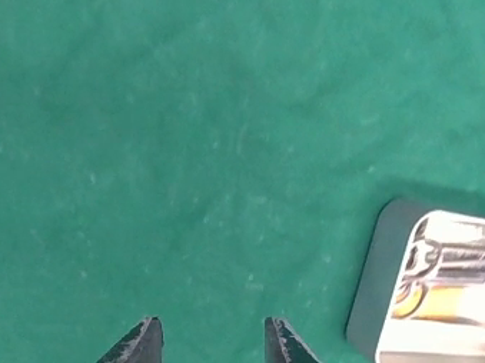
From where this photo was taken, how far away is the green cloth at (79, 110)? Tell me briefly. -> Looks like 8.6 inches.
Left or right of the gripper: the green cloth? Tell me briefly. -> The answer is left.
